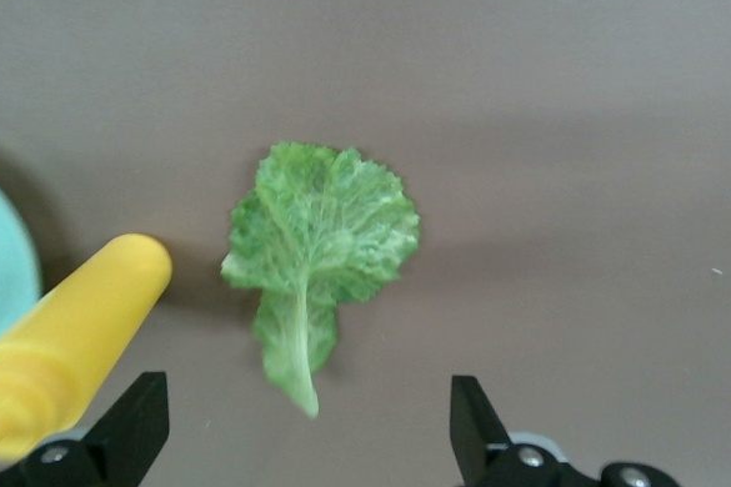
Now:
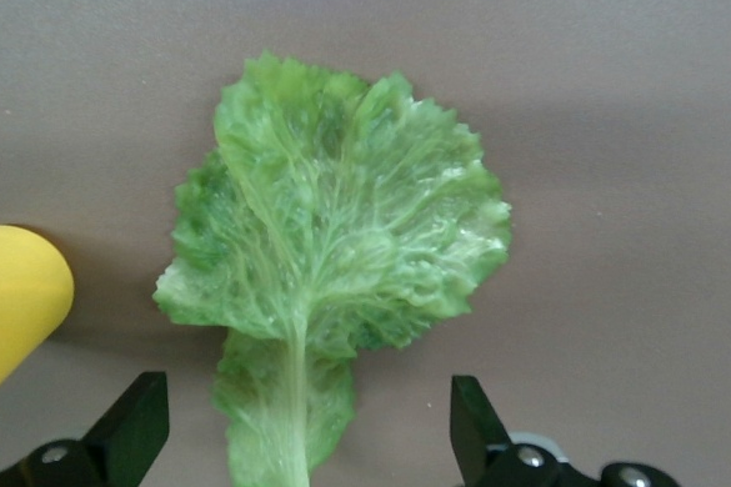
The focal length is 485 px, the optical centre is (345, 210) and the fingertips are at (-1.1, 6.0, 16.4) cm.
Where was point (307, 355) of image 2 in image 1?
[307, 303]
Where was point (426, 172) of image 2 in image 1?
[371, 199]
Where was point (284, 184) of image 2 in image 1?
[292, 208]
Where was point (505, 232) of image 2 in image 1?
[417, 231]
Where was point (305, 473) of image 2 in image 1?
[308, 371]
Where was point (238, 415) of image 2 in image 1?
[269, 339]
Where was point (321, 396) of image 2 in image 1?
[316, 328]
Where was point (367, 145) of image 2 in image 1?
[337, 186]
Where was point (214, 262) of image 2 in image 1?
[253, 252]
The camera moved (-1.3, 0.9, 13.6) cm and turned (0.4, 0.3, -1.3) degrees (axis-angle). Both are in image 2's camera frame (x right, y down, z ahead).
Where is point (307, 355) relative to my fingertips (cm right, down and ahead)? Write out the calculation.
Match in image 1: (307, 303)
Lens distortion: small
Without the rotation = (307, 303) rotated by (-0.4, -0.3, 1.3) degrees = (302, 306)
Shift in y = 306 - 355 = -49 px
Pixels from centre = 306 - 210 = 96 px
Depth = (focal length · move down - pixels from centre · move ahead) / shift = (485 · 0.9 - 96 · 13.6) / (-49) = (436.5 - 1305.6) / (-49) = -869.1 / (-49) = 17.7 cm
Right of the camera = (x - centre x) · depth / focal length = (307 - 345) · 17.7 / 485 = -1.4 cm
Down from the camera = (y - centre y) · depth / focal length = (355 - 210) · 17.7 / 485 = 5.3 cm
Offset = (right, down, depth) - fingertips = (-1.4, 5.3, 17.7) - (-1.1, 6.0, 16.4) = (-0.3, -0.7, 1.3) cm
Between the fingers? maybe
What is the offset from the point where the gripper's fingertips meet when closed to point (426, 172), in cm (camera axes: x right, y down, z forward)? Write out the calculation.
Match in image 1: (371, 199)
Lens distortion: small
Without the rotation = (371, 199) rotated by (-0.4, -0.3, 1.3) degrees = (369, 203)
Shift in x = 369 - 426 = -57 px
Pixels from centre = 369 - 345 = 24 px
Depth = (focal length · move right - pixels from centre · move ahead) / shift = (485 · (-1.3) - 24 · 13.6) / (-57) = (-630.5 - 326.4) / (-57) = -956.9 / (-57) = 16.8 cm
Right of the camera = (x - centre x) · depth / focal length = (426 - 345) · 16.8 / 485 = 2.8 cm
Down from the camera = (y - centre y) · depth / focal length = (172 - 210) · 16.8 / 485 = -1.3 cm
Offset = (right, down, depth) - fingertips = (2.8, -1.3, 16.8) - (-1.1, 6.0, 16.4) = (3.9, -7.3, 0.4) cm
Between the fingers? no
